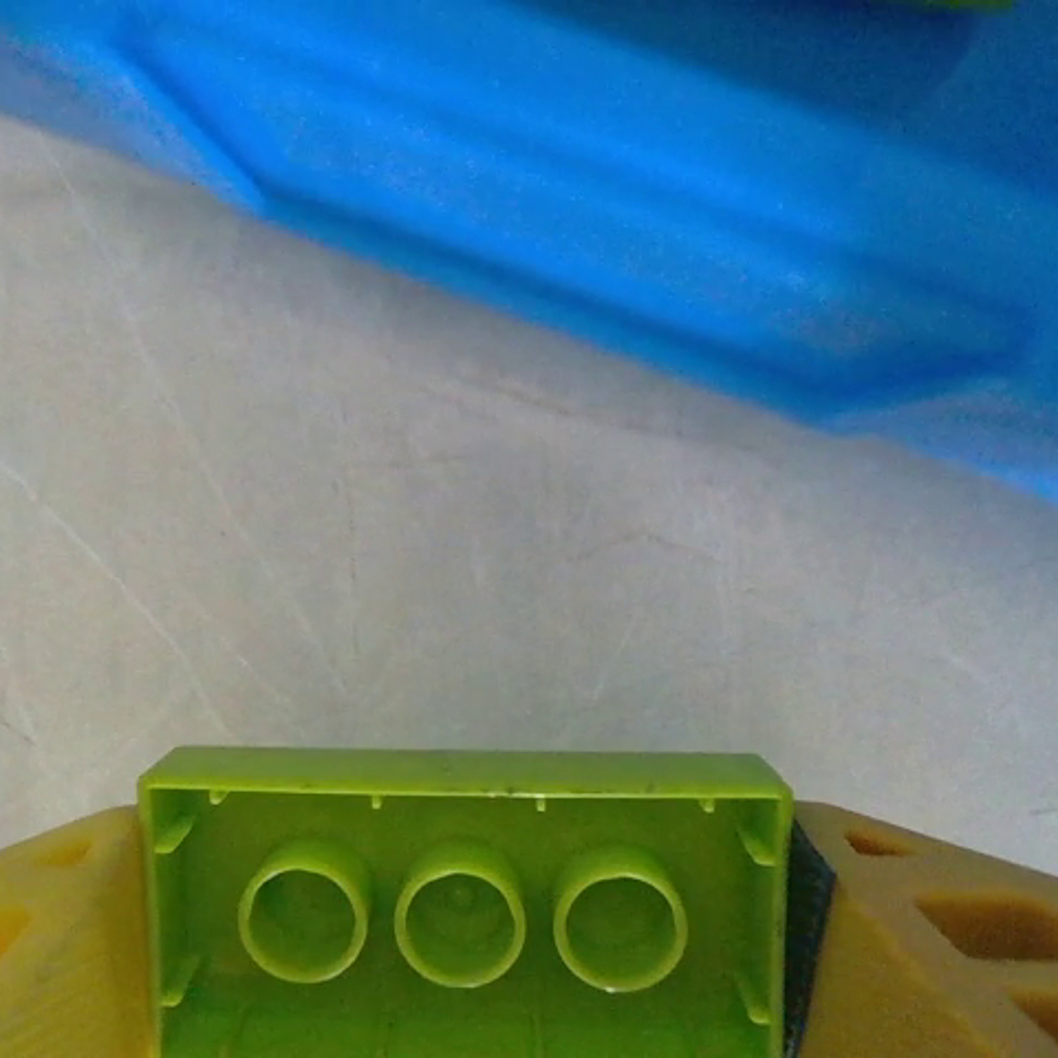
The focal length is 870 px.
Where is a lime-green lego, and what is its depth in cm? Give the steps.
Pixel: (355, 902)
Edge pixels: (148, 902), (783, 902)
Size in the image = 783 - 148 = 635 px
Actual size ≈ 6.1 cm
Distance from the camera = focal length * actual size / size in the image = 870 * 6.1 / 635 = 8.4 cm
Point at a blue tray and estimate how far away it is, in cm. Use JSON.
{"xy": [854, 214], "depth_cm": 6.4}
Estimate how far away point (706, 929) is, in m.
0.086
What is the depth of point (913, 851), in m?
0.078
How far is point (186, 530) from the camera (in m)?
0.125
